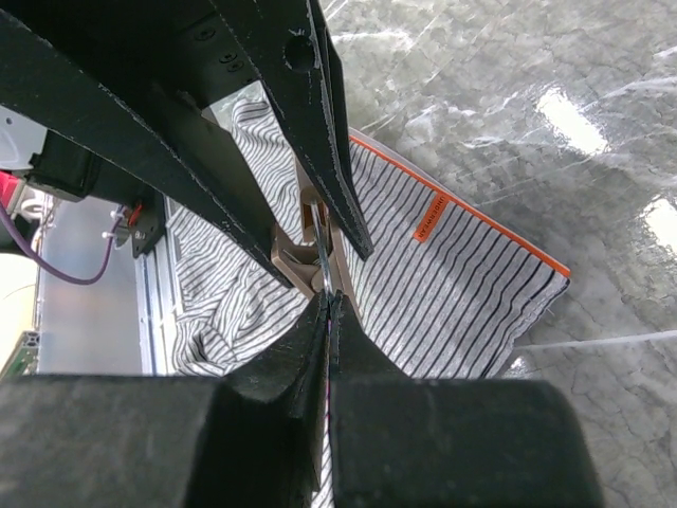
From the camera's point of view, is the surface at <66, 46> or the surface at <613, 145> farther away? -> surface at <613, 145>
What's the z-distance of the surface at <559, 314> from the camera? (in centimeters) -> 18.3
Distance, the surface at <394, 304> to the surface at <559, 314>? (in centimeters) -> 8.9
Which of the surface at <217, 217> and the surface at <394, 304> is the camera farther from? -> surface at <394, 304>
what is distance of the surface at <380, 233> to the camera
(in centimeters) -> 26.0
Find the depth of the surface at <453, 31>. (in centimeters) -> 25.6
Tell me the distance between the surface at <217, 217> and the surface at <380, 233>. (in centimeters) -> 14.4
